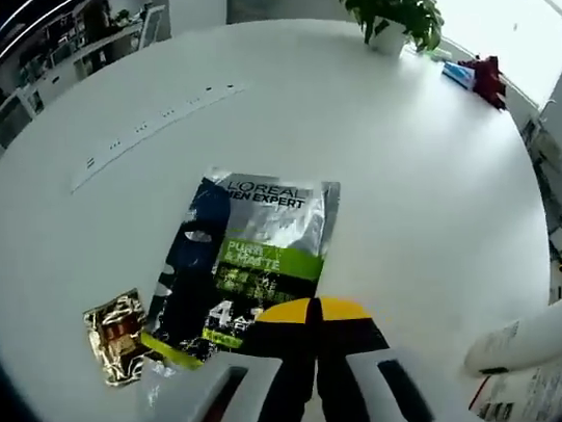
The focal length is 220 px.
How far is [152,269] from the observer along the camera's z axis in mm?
146

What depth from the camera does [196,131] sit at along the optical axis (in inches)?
9.22

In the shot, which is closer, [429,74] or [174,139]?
[174,139]

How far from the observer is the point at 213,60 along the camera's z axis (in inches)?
14.94

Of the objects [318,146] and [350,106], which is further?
[350,106]

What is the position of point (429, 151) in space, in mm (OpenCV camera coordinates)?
(202, -80, 243)

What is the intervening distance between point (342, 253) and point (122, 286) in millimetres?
180

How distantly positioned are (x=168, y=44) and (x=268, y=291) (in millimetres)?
823

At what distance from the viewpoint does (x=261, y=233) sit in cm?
16.3

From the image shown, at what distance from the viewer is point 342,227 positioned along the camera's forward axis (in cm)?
17.3

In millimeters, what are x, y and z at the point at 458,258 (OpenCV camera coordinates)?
(170, 50, 158)

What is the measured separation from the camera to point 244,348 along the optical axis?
2.63 inches

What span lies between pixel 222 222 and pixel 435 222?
0.199m

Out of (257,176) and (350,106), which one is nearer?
(257,176)

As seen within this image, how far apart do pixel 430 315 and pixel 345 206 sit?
0.399ft

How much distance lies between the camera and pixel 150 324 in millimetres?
121

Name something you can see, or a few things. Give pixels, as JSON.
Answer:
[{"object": "printed tube", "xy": [545, 391]}, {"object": "small gold foil packet", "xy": [117, 336]}, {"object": "potted plant", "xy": [391, 6]}]

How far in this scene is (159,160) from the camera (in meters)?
0.207
